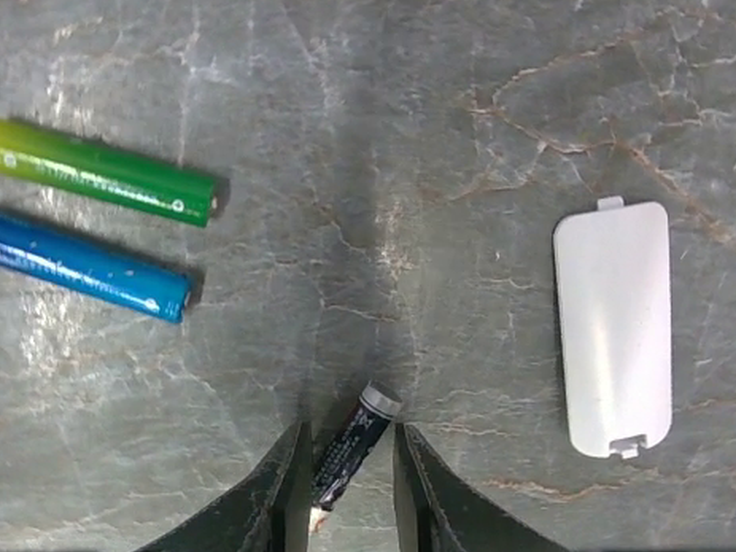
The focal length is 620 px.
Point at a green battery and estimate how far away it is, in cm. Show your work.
Location: (18, 150)
Edges: (91, 196), (104, 145)
Size in the image = sqrt((104 - 91)**2 + (196 - 145)**2) = 53 px
Real size ~ 1.0 cm
Distance = focal length * real size / size in the image = 620 * 1.0 / 53 = 11.7 cm
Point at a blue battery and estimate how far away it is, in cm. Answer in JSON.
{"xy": [10, 242], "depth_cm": 12.0}
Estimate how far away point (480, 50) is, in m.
0.127
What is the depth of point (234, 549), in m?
0.079
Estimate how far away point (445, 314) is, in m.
0.147
